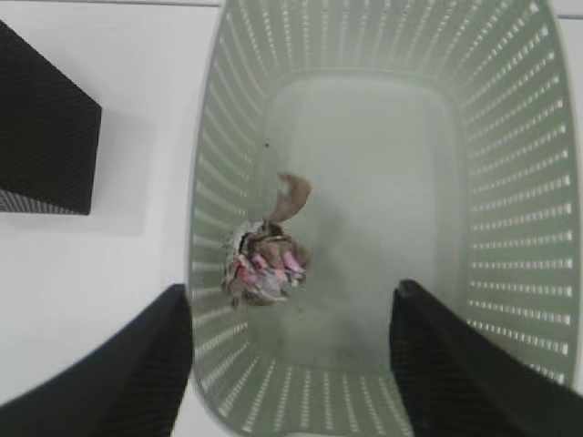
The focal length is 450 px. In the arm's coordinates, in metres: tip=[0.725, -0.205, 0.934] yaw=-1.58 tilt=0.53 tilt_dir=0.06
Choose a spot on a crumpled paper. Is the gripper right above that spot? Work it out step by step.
Crumpled paper: pixel (264, 265)
Spot straight below the gripper: (294, 269)
Offset right in the picture ≈ -0.015 m
Offset up in the picture ≈ 0.004 m
Picture right, in the arm's axes = (cos(yaw), sin(yaw)) = (cos(-1.58), sin(-1.58)) = (-0.009, -1.000)
Picture up, in the arm's axes = (-sin(yaw), cos(yaw)) = (1.000, -0.009)
Move = offset right × picture right + offset up × picture up = -0.015 × (-0.009, -1.000) + 0.004 × (1.000, -0.009) = (0.004, 0.015) m
Goal = tip + move = (0.725, -0.205) + (0.004, 0.015) = (0.729, -0.190) m
Length of the move = √(0.004² + 0.015²) = 0.016 m
Lined up (within 0.02 m)? 0.016 < 0.02, so yes
